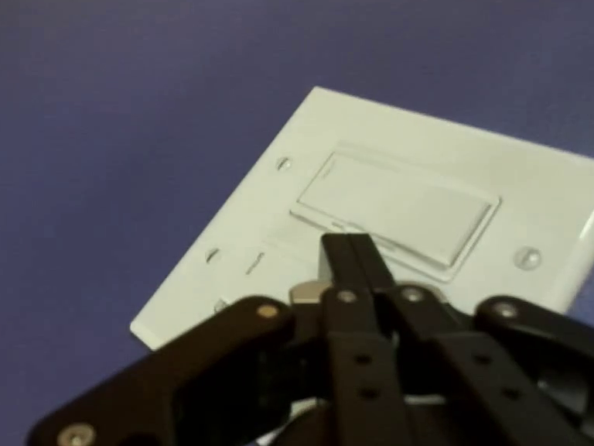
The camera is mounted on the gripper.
- the long white switch paddle at pixel (x=397, y=207) depth estimate: 19.7 centimetres
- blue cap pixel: No blue cap in view
- pixel (x=11, y=256) distance to camera: 26.0 centimetres
- far object the white switch plate at pixel (x=551, y=183) vs pixel (x=214, y=5): Pixel (x=214, y=5)
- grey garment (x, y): Not in view
